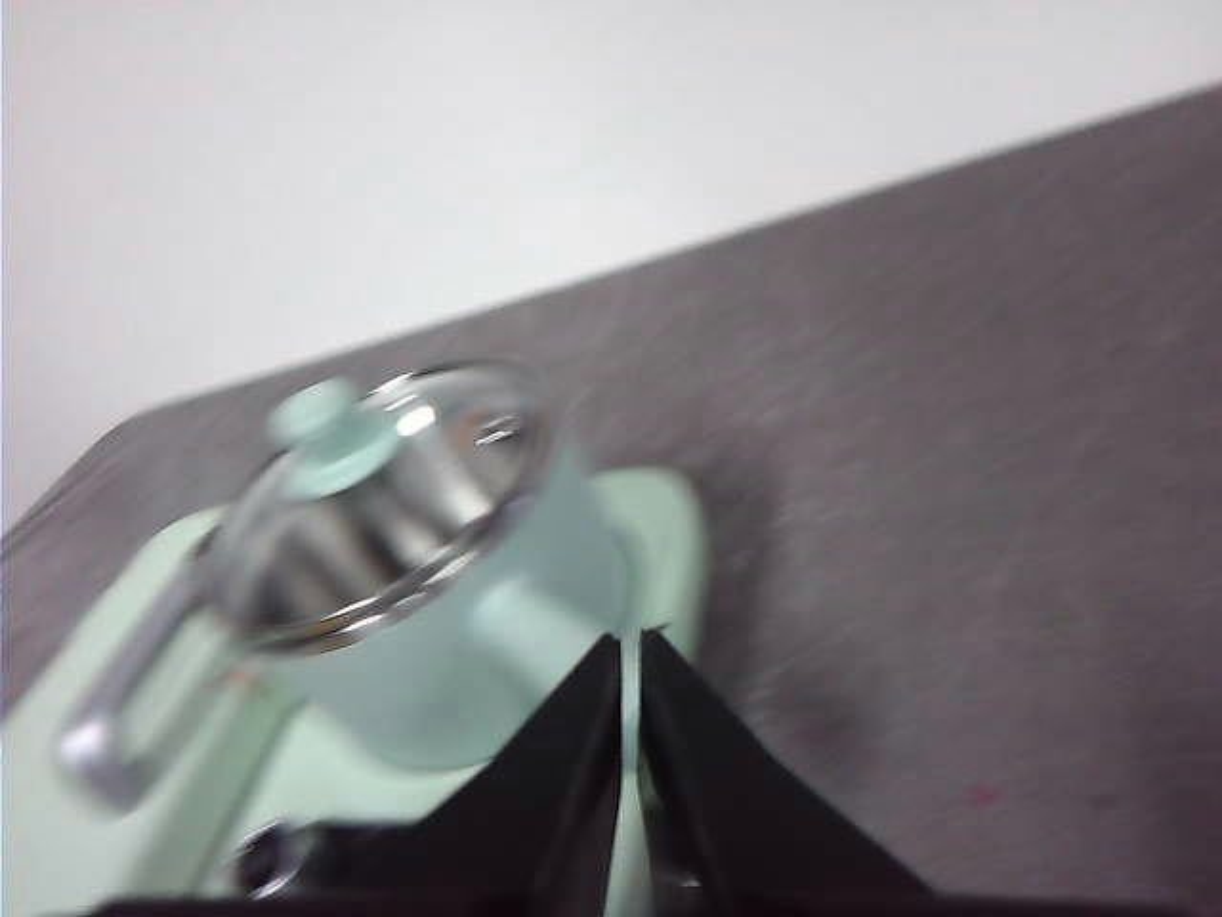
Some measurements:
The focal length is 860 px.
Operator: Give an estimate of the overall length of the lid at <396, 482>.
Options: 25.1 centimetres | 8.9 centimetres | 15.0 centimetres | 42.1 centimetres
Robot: 15.0 centimetres
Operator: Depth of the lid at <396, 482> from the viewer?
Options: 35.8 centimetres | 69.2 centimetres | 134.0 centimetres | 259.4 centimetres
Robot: 35.8 centimetres
